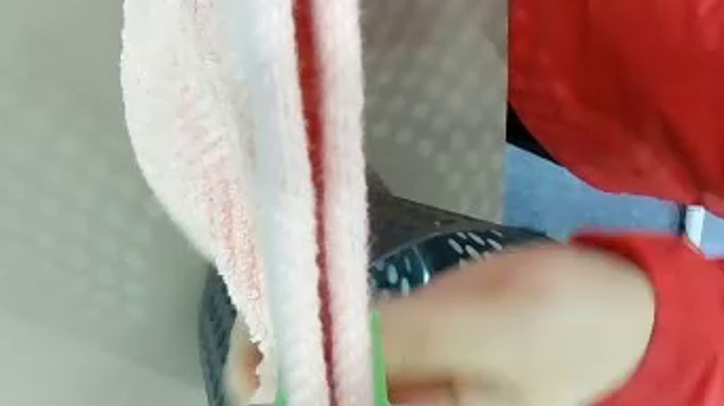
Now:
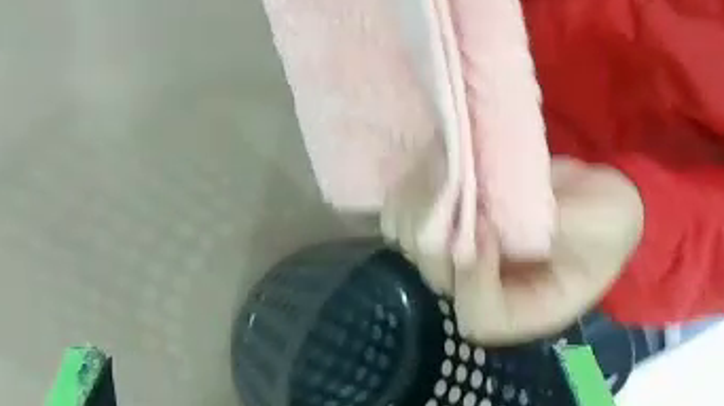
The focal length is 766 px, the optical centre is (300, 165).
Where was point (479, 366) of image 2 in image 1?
out of view
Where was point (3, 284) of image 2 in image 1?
out of view
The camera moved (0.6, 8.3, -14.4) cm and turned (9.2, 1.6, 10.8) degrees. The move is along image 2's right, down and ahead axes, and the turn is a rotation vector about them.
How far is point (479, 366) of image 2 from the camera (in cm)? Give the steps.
In image 1: out of view, so can't triangulate
Depth by eye ~ 65.1 cm
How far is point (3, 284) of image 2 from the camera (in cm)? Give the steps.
In image 1: out of view, so can't triangulate
Depth by eye ~ 59.1 cm
